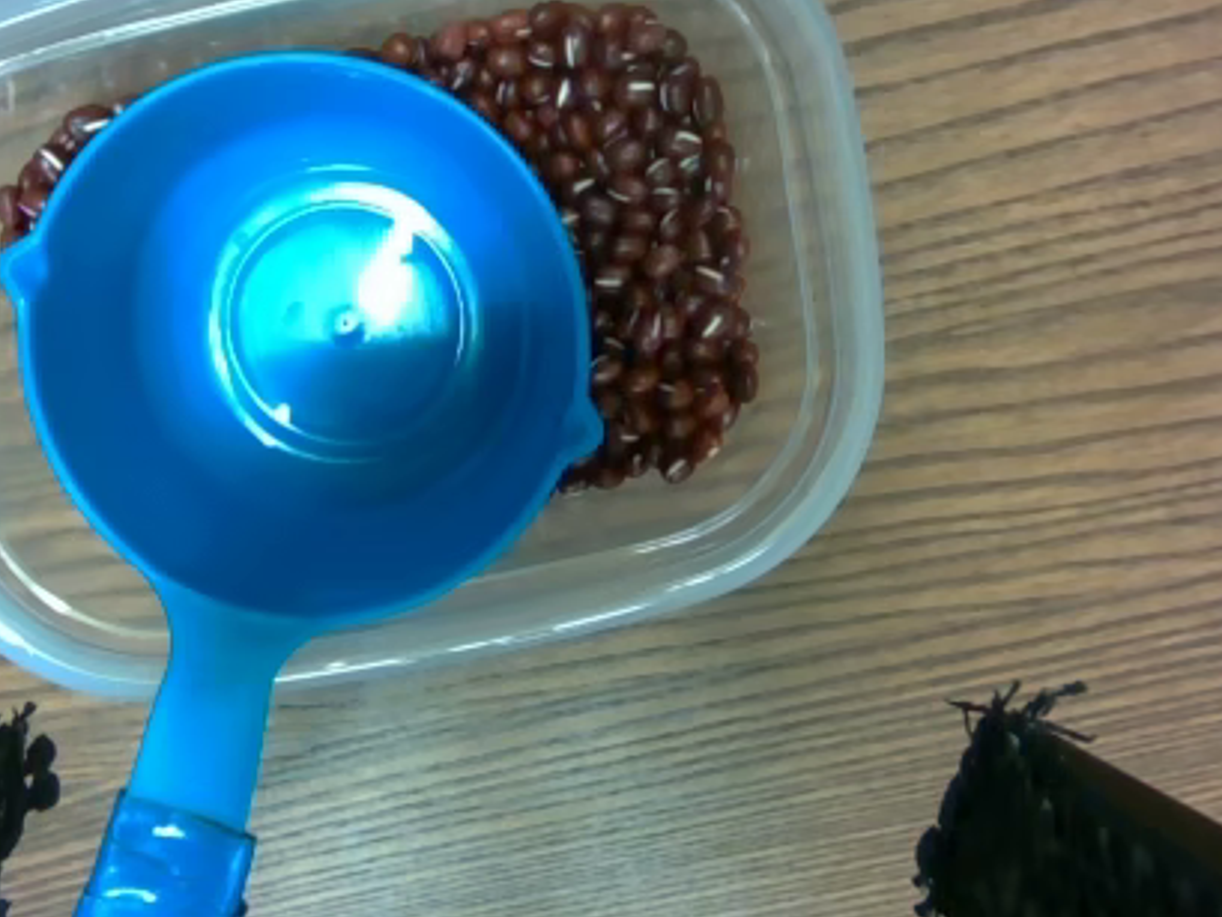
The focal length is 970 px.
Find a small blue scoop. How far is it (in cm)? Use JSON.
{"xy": [294, 279], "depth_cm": 18.1}
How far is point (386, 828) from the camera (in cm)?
25.0
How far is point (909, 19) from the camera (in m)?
0.208
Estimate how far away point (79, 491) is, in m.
0.148
